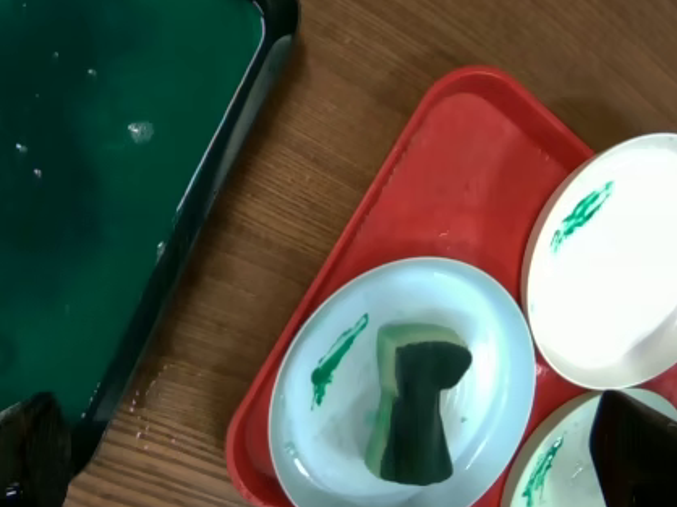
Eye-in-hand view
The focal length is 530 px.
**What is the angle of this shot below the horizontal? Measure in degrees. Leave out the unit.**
67

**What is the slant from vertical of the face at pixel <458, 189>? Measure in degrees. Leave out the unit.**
89

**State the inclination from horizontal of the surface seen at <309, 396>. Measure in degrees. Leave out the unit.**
2

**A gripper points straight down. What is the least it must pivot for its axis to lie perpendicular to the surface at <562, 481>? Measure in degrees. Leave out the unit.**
1

